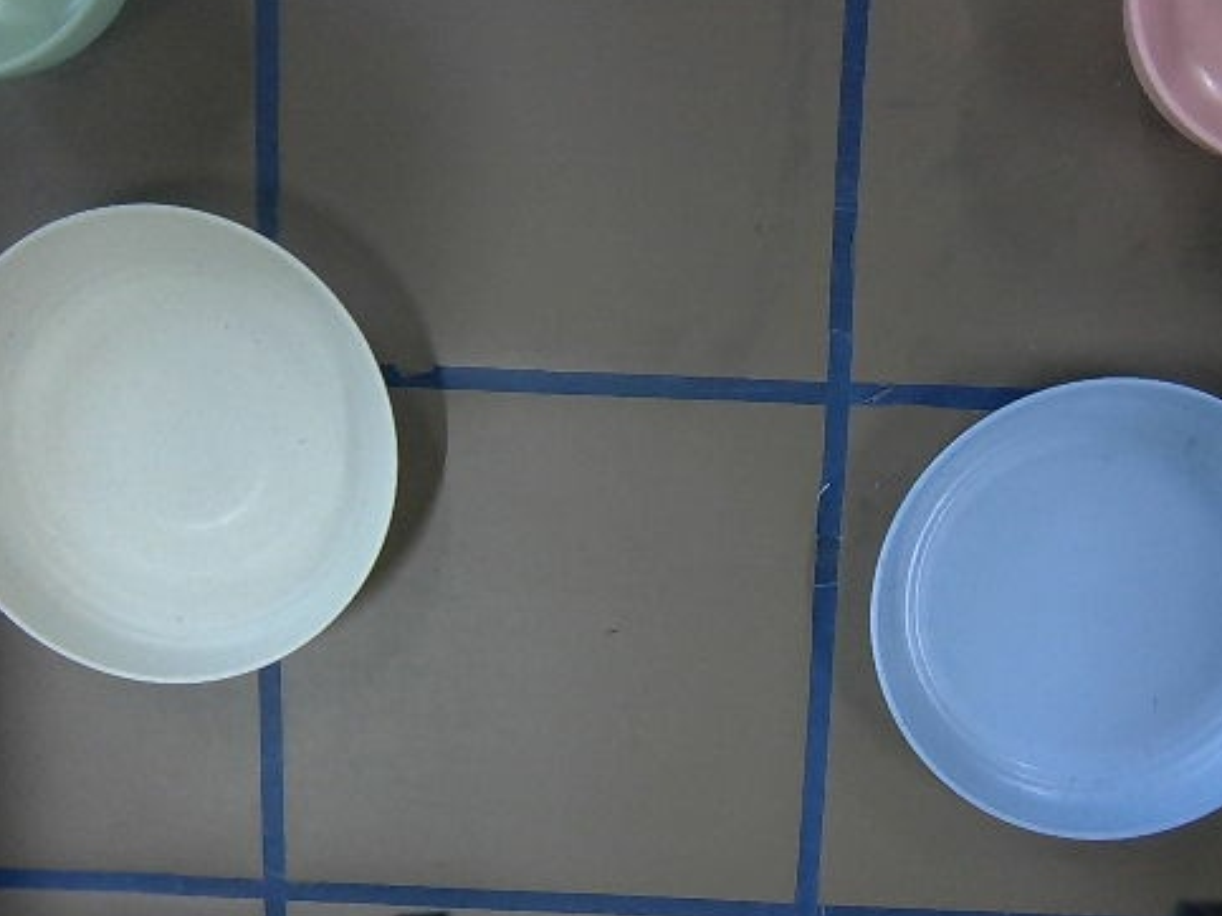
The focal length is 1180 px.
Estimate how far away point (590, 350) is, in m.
0.508
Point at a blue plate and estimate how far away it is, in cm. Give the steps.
Location: (1111, 608)
Edge pixels: (1109, 378), (1109, 841)
Size in the image = 841 - 378 = 463 px
True size ~ 20.4 cm
Distance = focal length * true size / size in the image = 1180 * 20.4 / 463 = 52.0 cm
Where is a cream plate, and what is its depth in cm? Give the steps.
Location: (160, 444)
Edge pixels: (160, 206), (160, 681)
Size in the image = 681 - 206 = 475 px
True size ~ 20.0 cm
Distance = focal length * true size / size in the image = 1180 * 20.0 / 475 = 49.7 cm
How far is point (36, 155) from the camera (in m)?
0.500
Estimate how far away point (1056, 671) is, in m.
0.524
